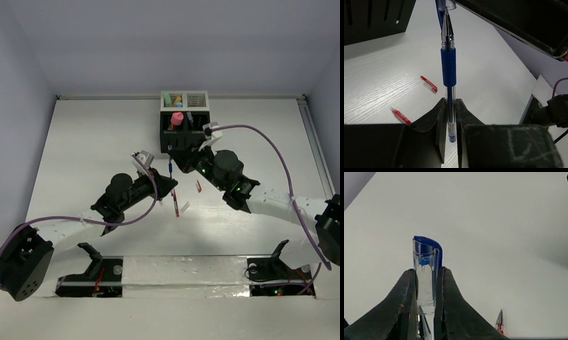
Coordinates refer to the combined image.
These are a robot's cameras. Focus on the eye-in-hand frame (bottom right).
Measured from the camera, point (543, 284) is 38.1 cm away.
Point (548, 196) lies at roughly 44.1 cm from the camera.
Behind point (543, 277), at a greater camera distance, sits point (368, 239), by 19.3 cm.
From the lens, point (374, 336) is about 7.9 cm away.
